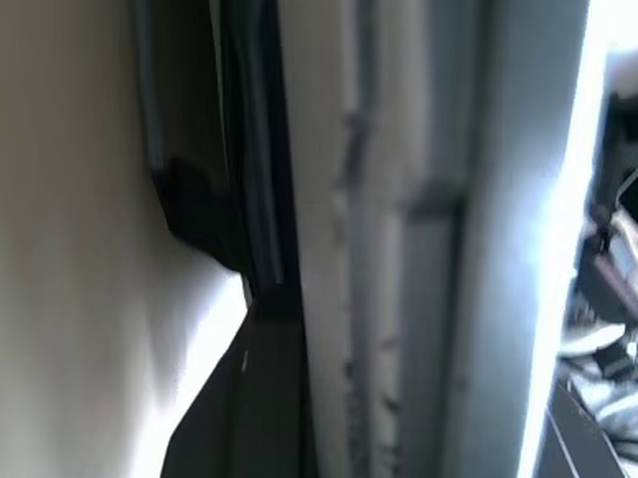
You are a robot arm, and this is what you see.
<question>Estimate how far from the lens the point at <271, 343> is. [cm] No need to be exact.</question>
<answer>7 cm</answer>
<question>the point at <4, 366> or the point at <431, 294> nearer to camera</question>
<answer>The point at <431, 294></answer>
<question>Estimate the distance between the camera and the point at <239, 345>. [cm] No need to be exact.</question>
<answer>7 cm</answer>
<question>What's the depth of the point at <320, 424> in this frame, in cm? No need to be exact.</question>
<answer>6 cm</answer>
<question>Tell me how far into the scene the point at <262, 431> sits, measured from the camera. [cm] No need to be exact.</question>
<answer>6 cm</answer>
<question>is the point at <205, 399> further away than 5 cm from cam</question>
<answer>Yep</answer>
